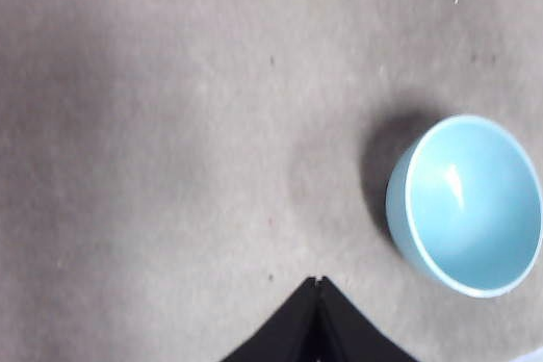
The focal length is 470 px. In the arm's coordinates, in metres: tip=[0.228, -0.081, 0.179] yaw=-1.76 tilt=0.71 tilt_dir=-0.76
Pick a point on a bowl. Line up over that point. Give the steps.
Bowl: at (468, 205)
Where the gripper would land: (193, 309)
Gap right in the picture: about 0.209 m
Gap up in the picture: about 0.078 m
Picture right, in the arm's axes = (cos(yaw), sin(yaw)) = (cos(-1.76), sin(-1.76)) = (-0.188, -0.982)
Picture up, in the arm's axes = (-sin(yaw), cos(yaw)) = (0.982, -0.188)
Move = gap right * picture right + gap up * picture up = 0.209 * (-0.188, -0.982) + 0.078 * (0.982, -0.188) = (0.037, -0.220) m
Goal = tip + move = (0.228, -0.081) + (0.037, -0.220) = (0.265, -0.301) m
Length of the move = sqrt(0.037^2 + (-0.220)^2) = 0.223 m
Lined up before moving (within 0.02 m)? 0.223 >= 0.02, so no
